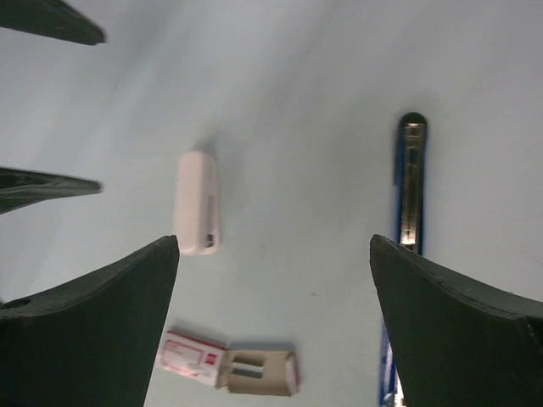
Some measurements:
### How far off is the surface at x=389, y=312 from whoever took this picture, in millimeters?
Approximately 125 mm

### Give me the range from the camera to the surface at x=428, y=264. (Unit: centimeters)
Approximately 10.7 cm

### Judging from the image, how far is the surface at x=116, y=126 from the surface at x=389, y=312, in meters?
Approximately 0.390 m

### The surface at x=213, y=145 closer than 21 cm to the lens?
No

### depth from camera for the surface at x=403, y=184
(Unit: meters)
Approximately 0.304 m

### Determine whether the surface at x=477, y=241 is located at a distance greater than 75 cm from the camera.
No

